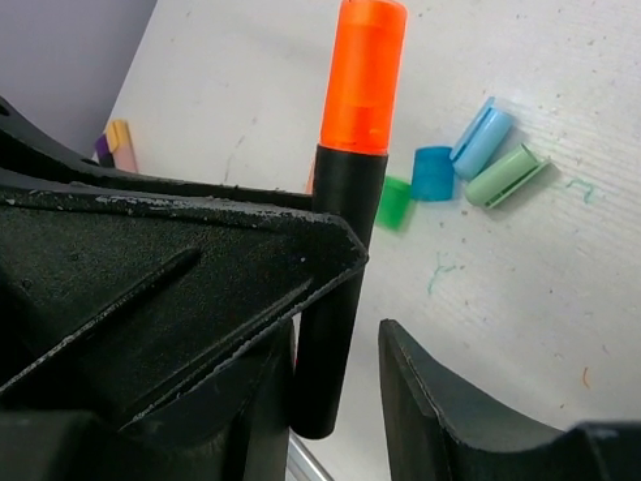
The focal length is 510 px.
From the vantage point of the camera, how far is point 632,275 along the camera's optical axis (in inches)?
9.17

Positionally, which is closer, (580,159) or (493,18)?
(580,159)

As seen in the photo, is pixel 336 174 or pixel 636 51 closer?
pixel 336 174

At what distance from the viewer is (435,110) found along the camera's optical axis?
0.323 meters

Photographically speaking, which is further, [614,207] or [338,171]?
[614,207]

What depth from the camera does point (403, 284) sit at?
1.036 ft

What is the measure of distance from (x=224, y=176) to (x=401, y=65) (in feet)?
0.616

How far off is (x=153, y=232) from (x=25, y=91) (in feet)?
2.003

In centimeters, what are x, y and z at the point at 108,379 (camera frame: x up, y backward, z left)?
(-3.0, -11.0, 4.5)

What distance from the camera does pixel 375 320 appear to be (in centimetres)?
32.4

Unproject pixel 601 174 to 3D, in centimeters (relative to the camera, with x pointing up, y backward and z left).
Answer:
(3.3, -25.0, -14.1)

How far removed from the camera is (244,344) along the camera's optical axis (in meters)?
0.108

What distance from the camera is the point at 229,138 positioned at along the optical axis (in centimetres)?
46.2

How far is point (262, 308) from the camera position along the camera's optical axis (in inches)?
4.27

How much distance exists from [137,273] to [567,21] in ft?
0.897

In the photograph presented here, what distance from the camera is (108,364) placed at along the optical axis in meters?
0.110

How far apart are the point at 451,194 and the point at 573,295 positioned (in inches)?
3.53

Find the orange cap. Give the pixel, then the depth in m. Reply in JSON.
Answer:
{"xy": [362, 73], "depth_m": 0.108}
